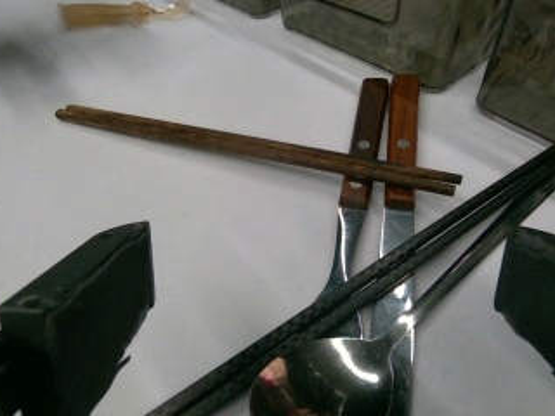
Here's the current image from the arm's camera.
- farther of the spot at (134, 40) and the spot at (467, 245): spot at (134, 40)
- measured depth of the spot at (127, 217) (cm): 19.1
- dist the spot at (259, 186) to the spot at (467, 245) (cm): 9.9
